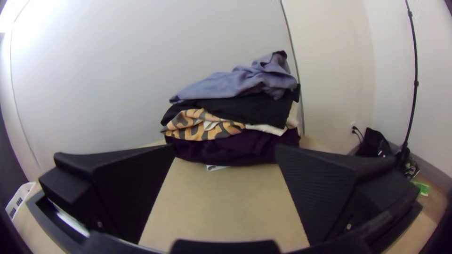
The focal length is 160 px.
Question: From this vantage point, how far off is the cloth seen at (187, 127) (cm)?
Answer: 35.4 cm

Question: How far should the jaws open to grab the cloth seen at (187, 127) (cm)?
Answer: 6.8 cm

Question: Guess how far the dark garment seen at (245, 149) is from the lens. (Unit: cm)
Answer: 28.9 cm

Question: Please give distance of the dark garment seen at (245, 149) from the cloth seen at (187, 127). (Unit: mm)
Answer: 142 mm

